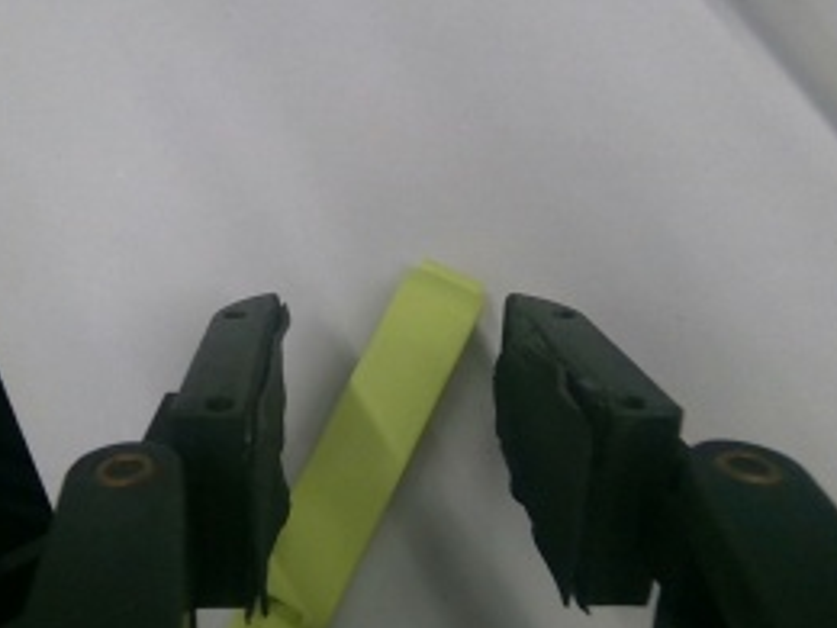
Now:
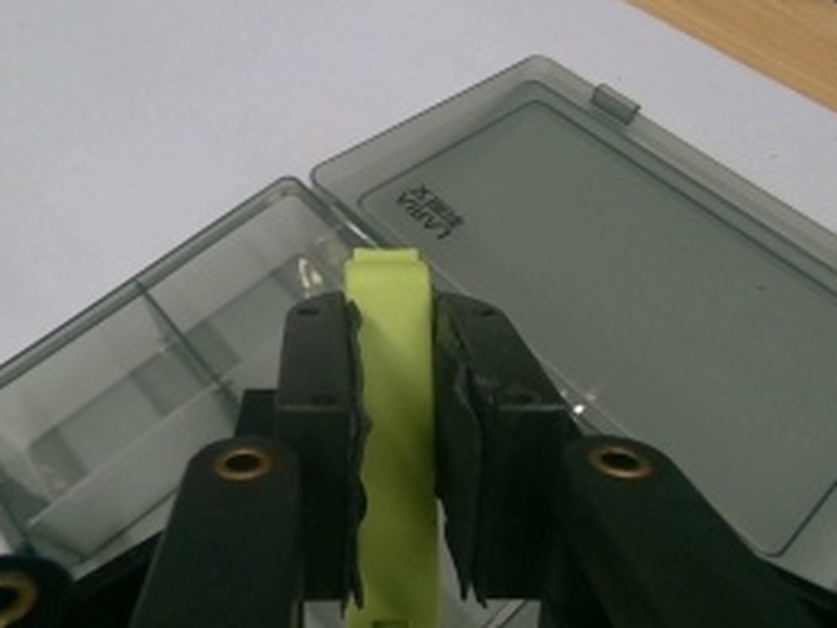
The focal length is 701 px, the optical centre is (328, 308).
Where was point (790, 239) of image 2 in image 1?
out of view
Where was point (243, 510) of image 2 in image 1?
on the gripper
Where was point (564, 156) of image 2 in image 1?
out of view
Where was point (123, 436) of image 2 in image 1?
out of view
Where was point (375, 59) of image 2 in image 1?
out of view
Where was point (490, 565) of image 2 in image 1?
on the gripper
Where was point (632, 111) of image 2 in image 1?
out of view
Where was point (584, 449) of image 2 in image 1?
on the gripper
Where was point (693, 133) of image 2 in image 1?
out of view
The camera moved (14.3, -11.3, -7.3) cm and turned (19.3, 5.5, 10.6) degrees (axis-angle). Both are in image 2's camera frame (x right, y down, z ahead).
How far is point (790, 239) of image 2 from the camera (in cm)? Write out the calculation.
In image 1: out of view, so can't triangulate
Estimated depth ≈ 25.1 cm
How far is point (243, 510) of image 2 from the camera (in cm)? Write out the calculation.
In image 1: it moves with the camera, so can't triangulate
Estimated depth ≈ 5.6 cm
